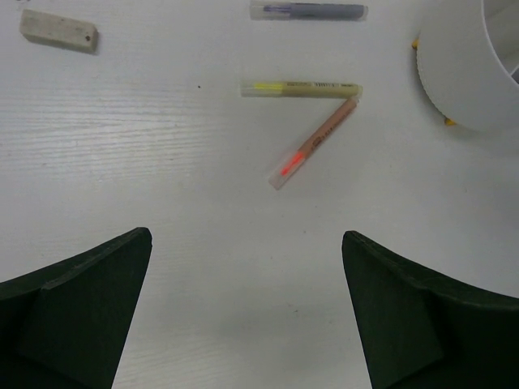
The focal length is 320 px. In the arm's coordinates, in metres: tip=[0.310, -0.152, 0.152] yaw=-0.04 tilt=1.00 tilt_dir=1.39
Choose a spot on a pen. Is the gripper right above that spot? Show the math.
Pen: at (303, 153)
Spot straight below the gripper: (217, 233)
Gap right in the picture ≈ 0.077 m
Gap up in the picture ≈ 0.074 m
Picture right, in the arm's axes = (cos(yaw), sin(yaw)) = (cos(-0.04), sin(-0.04)) = (0.999, -0.040)
Picture up, in the arm's axes = (-sin(yaw), cos(yaw)) = (0.040, 0.999)
Move = gap right × picture right + gap up × picture up = 0.077 × (0.999, -0.040) + 0.074 × (0.040, 0.999) = (0.080, 0.071) m
Target = tip + move = (0.310, -0.152) + (0.080, 0.071) = (0.390, -0.081) m
Distance to move = √(0.080² + 0.071²) = 0.107 m
Lined up (within 0.02 m)? 0.107 ≥ 0.02, so no
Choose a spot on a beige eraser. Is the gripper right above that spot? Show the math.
Beige eraser: at (45, 28)
Spot straight below the gripper: (217, 233)
Gap right in the picture ≈ -0.145 m
Gap up in the picture ≈ 0.164 m
Picture right, in the arm's axes = (cos(yaw), sin(yaw)) = (cos(-0.04), sin(-0.04)) = (0.999, -0.040)
Picture up, in the arm's axes = (-sin(yaw), cos(yaw)) = (0.040, 0.999)
Move = gap right × picture right + gap up × picture up = -0.145 × (0.999, -0.040) + 0.164 × (0.040, 0.999) = (-0.138, 0.170) m
Target = tip + move = (0.310, -0.152) + (-0.138, 0.170) = (0.172, 0.018) m
Distance to move = √((-0.138)² + 0.170²) = 0.219 m
Lined up (within 0.02 m)? 0.219 ≥ 0.02, so no
